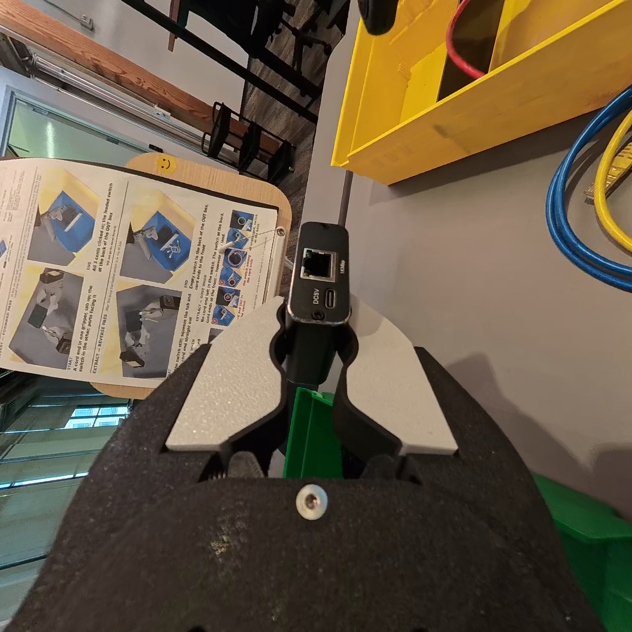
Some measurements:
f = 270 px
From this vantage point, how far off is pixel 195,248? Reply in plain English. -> Pixel 195,248 sits about 14.9 inches away.
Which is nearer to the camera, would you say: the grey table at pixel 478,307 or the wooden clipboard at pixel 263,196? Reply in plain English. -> The grey table is nearer.
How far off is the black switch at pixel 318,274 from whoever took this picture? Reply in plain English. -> The black switch at pixel 318,274 sits about 4.2 inches away.
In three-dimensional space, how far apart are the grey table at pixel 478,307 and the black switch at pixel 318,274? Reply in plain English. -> Around 9.7 inches, point to point.
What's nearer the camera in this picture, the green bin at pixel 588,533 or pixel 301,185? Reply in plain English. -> The green bin at pixel 588,533, I think.
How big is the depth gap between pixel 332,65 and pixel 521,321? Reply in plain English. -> Estimated 15.2 inches.
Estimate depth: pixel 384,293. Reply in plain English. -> It's roughly 15.5 inches from the lens.
